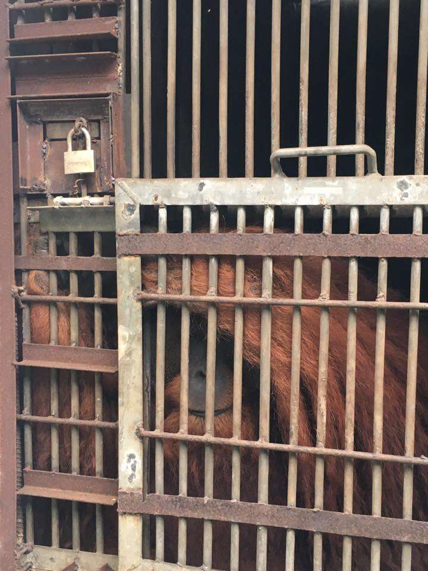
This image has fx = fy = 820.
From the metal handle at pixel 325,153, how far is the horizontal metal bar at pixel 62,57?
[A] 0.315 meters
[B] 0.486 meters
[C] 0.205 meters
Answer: [B]
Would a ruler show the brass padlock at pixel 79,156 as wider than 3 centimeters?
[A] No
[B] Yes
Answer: [B]
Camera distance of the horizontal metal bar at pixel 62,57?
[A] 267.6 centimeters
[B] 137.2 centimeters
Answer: [B]
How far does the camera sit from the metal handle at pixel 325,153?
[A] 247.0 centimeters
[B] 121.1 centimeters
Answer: [B]
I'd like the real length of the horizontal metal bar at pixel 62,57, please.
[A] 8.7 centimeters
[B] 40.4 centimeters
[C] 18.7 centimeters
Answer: [C]
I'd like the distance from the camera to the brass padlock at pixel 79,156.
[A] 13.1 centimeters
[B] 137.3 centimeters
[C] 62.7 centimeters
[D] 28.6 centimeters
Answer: [B]
